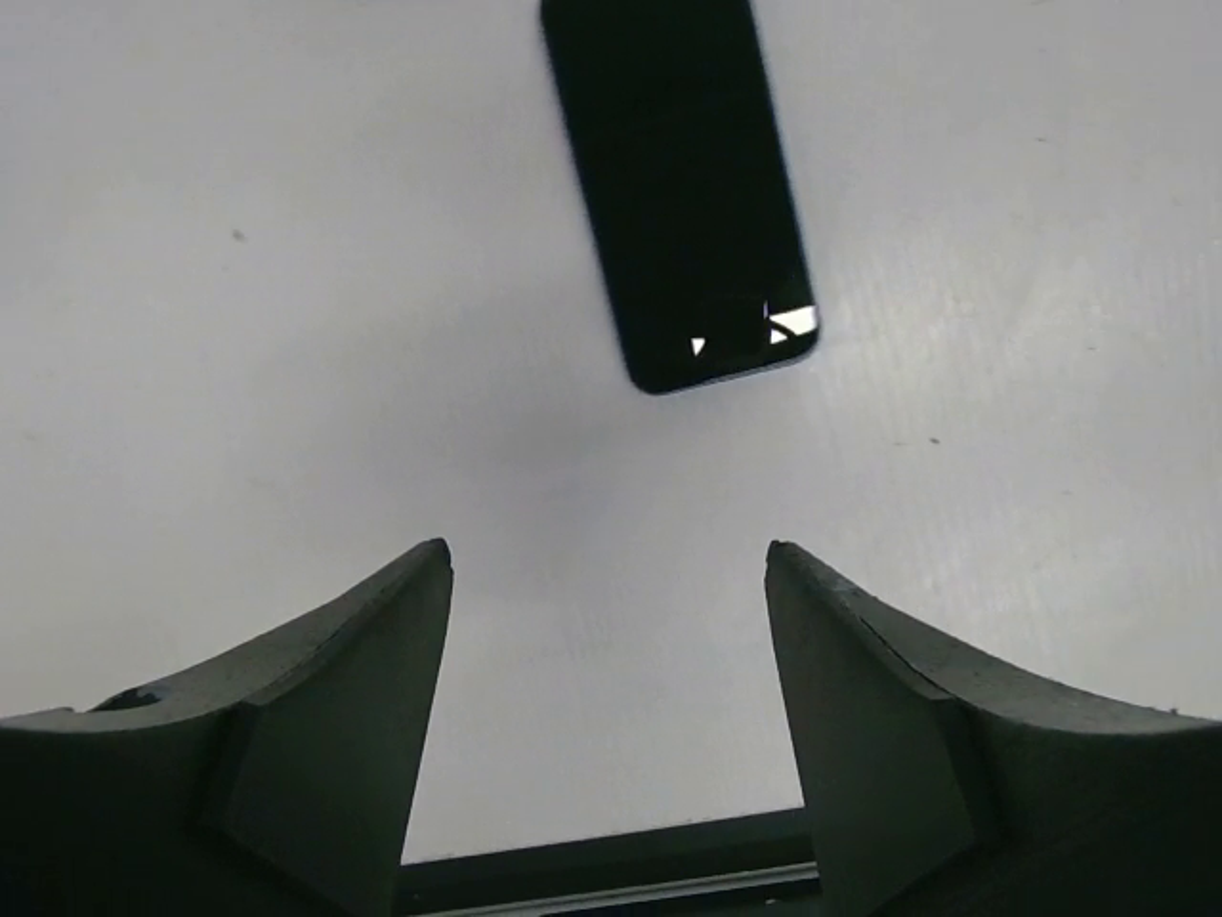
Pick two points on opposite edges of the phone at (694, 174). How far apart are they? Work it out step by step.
Physical size ≈ 6.9 cm
Endpoints: (587, 200), (782, 154)
Size in the image = √((782 - 587)² + (200 - 154)²) = 200 px
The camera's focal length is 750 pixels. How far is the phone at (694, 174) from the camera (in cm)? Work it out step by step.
Distance from the camera = focal length × physical size / size in the image = 750 × 6.9 / 200 = 25.9 cm
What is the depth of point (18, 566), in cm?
32.6
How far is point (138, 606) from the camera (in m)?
0.320
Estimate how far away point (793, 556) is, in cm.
13.3
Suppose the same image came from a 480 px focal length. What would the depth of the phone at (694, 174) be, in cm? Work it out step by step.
Distance from the camera = focal length × physical size / size in the image = 480 × 6.9 / 200 = 16.6 cm
